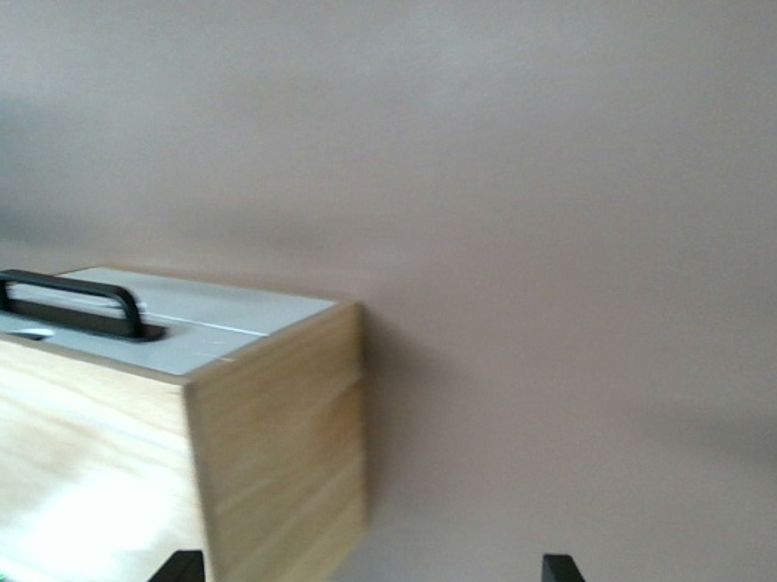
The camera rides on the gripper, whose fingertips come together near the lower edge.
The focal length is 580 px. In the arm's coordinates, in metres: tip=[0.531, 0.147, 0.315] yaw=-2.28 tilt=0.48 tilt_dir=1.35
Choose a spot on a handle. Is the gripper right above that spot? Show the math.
Handle: at (64, 305)
Going straight down, the gripper lands at: (569, 312)
Gap right in the image ≈ -0.394 m
Gap up in the image ≈ -0.002 m
Image right, in the arm's axes = (cos(yaw), sin(yaw)) = (cos(-2.28), sin(-2.28)) = (-0.651, -0.759)
Image up, in the arm's axes = (-sin(yaw), cos(yaw)) = (0.759, -0.651)
Move = gap right * image right + gap up * image up = -0.394 * (-0.651, -0.759) + (-0.002) * (0.759, -0.651) = (0.255, 0.300) m
New position = tip + move = (0.531, 0.147) + (0.255, 0.300) = (0.786, 0.447) m
Distance to move = sqrt(0.255^2 + 0.300^2) = 0.394 m
Lined up (within 0.02 m)? 0.394 >= 0.02, so no
